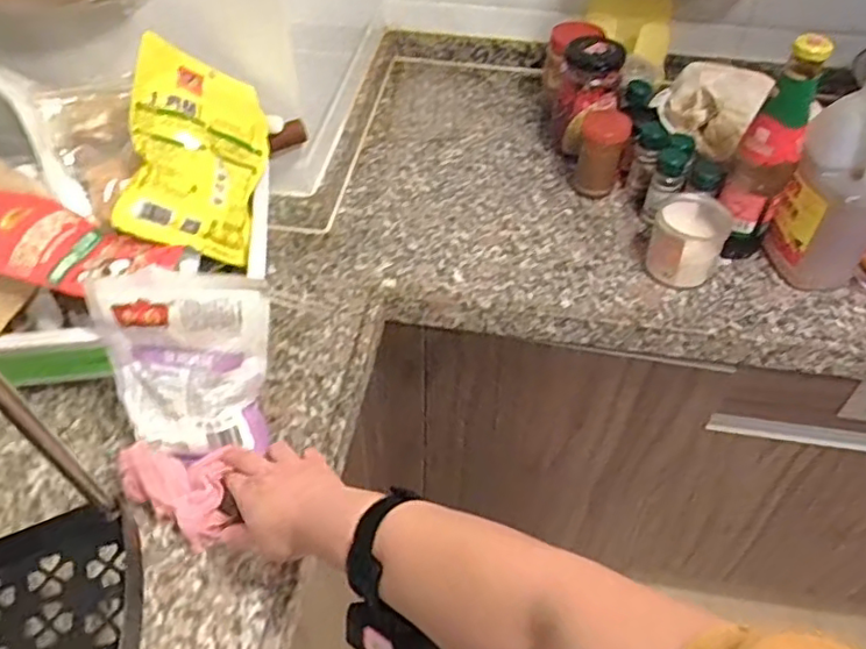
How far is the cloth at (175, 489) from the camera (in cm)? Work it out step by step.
Edges: (123, 491), (224, 491)
True size: about 9.3 cm
Size in the image = 224 - 123 = 101 px
Focal length: about 690 px
Distance from the camera = focal length * true size / size in the image = 690 * 9.3 / 101 = 63.5 cm
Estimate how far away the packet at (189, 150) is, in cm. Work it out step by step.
Edges: (205, 63), (168, 245)
True size: about 19.1 cm
Size in the image = sqrt((205 - 168)^2 + (245 - 63)^2) = 186 px
Distance from the camera = focal length * true size / size in the image = 690 * 19.1 / 186 = 70.9 cm
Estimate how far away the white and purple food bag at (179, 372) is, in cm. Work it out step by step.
Edges: (180, 273), (181, 456)
True size: about 16.7 cm
Size in the image = sqrt((181 - 180)^2 + (456 - 273)^2) = 183 px
Distance from the camera = focal length * true size / size in the image = 690 * 16.7 / 183 = 63.0 cm
